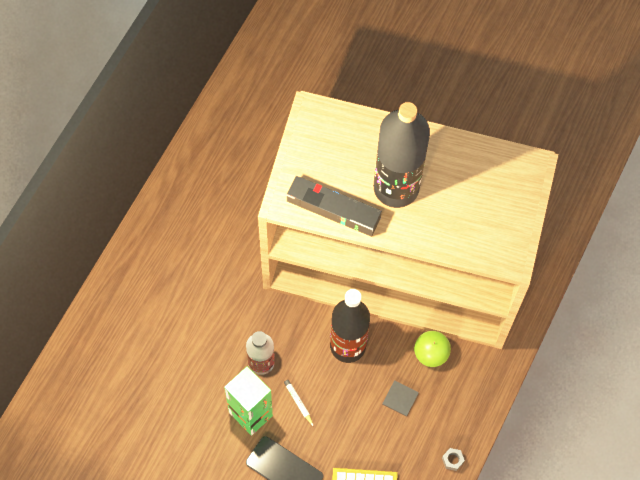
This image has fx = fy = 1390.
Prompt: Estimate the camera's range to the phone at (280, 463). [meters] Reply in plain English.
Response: Relative to the camera, the phone at (280, 463) sits at a depth of 2.81m.

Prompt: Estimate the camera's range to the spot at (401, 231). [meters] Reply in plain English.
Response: Relative to the camera, the spot at (401, 231) sits at a depth of 2.60m.

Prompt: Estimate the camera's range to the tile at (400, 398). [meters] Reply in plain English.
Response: Relative to the camera, the tile at (400, 398) sits at a depth of 2.87m.

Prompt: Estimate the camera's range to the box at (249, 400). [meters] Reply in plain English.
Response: Relative to the camera, the box at (249, 400) sits at a depth of 2.68m.

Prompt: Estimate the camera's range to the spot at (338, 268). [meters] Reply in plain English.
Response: Relative to the camera, the spot at (338, 268) sits at a depth of 2.77m.

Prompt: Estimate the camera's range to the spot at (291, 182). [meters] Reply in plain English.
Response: Relative to the camera, the spot at (291, 182) sits at a depth of 2.63m.

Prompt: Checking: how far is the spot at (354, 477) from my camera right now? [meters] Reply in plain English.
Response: The spot at (354, 477) has a depth from the camera of 2.80m.

